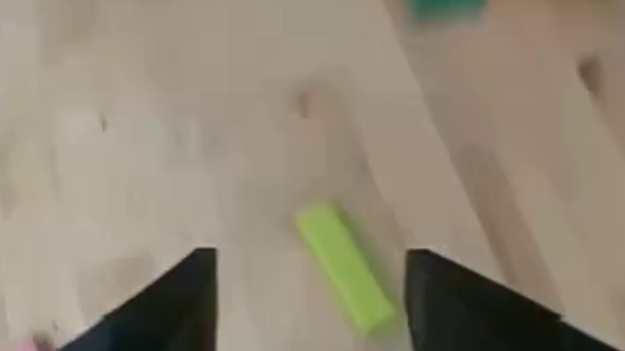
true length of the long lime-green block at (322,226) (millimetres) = 74
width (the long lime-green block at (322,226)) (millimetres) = 24
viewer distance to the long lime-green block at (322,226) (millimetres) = 318
